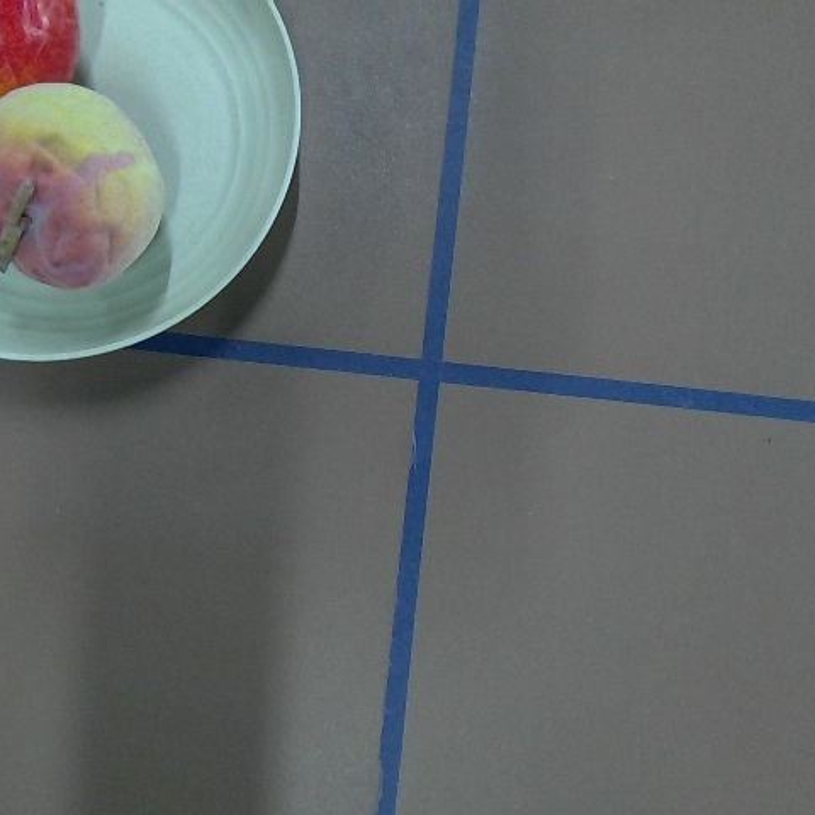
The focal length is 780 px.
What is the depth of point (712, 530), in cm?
38.4
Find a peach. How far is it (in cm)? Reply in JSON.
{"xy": [58, 136], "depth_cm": 31.2}
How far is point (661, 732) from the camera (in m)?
0.375
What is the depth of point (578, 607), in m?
0.379
